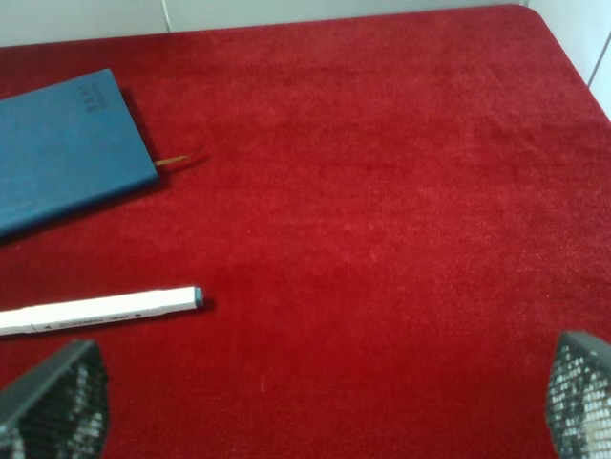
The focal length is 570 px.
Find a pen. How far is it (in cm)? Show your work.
Location: (45, 317)
Edges: (99, 297), (102, 323)
Apparent size = √((102 − 99)² + (323 − 297)²) = 26 px
Real size ≈ 1.8 cm
Depth = focal length × real size / apparent size = 570 × 1.8 / 26 = 39.5 cm
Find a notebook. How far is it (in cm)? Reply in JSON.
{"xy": [73, 150], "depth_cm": 50.5}
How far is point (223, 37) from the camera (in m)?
0.649
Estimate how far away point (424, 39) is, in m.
0.639
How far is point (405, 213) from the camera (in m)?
0.474
